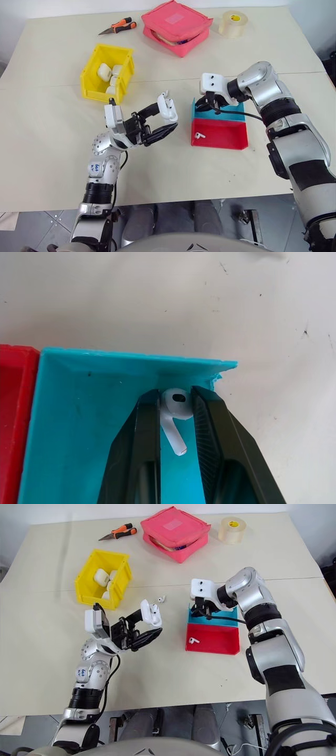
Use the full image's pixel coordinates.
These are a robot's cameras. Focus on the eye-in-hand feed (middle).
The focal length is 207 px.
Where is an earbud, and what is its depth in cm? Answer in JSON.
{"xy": [176, 407], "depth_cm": 9.4}
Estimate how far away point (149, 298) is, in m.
0.122
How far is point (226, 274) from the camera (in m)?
0.134
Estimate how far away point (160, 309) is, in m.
0.123
